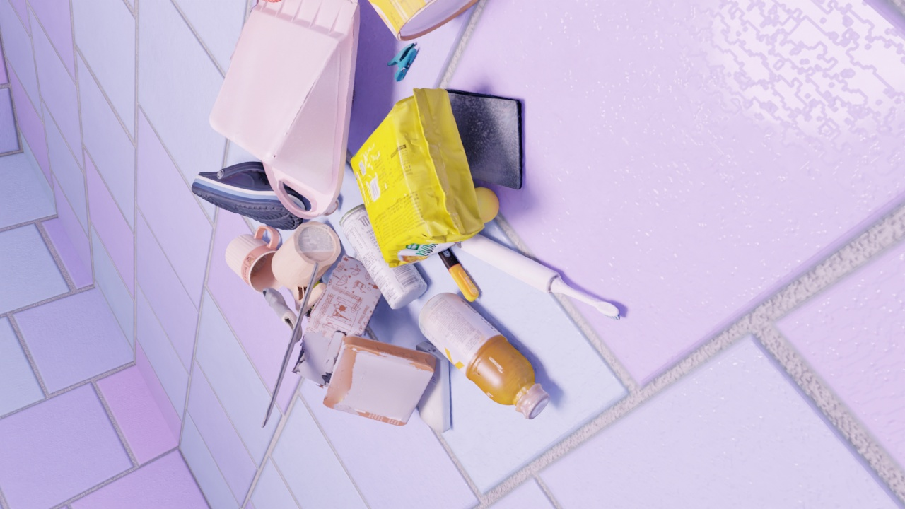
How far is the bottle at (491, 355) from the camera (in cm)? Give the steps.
Edge pixels: (426, 302), (542, 410)
True span ≈ 19.2 cm
Span in pixels = √((542 − 426)² + (410 − 302)²) = 158 px
Focal length ≈ 650 px
Depth = focal length × true span ÷ span in pixels = 650 × 19.2 ÷ 158 = 79.0 cm
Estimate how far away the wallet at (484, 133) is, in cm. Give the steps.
Edge pixels: (484, 93), (484, 183)
True span ≈ 9.8 cm
Span in pixels = 183 − 93 = 90 px
Depth = focal length × true span ÷ span in pixels = 650 × 9.8 ÷ 90 = 70.8 cm
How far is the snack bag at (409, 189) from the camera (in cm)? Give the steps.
Edge pixels: (415, 89), (466, 241)
True span ≈ 18.0 cm
Span in pixels = √((466 − 415)² + (241 − 89)²) = 160 px
Depth = focal length × true span ÷ span in pixels = 650 × 18.0 ÷ 160 = 73.1 cm
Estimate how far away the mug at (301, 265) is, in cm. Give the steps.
Edge pixels: (330, 226), (279, 285)
True span ≈ 12.5 cm
Span in pixels = √((330 − 279)² + (285 − 226)²) = 78 px
Depth = focal length × true span ÷ span in pixels = 650 × 12.5 ÷ 78 = 104.2 cm
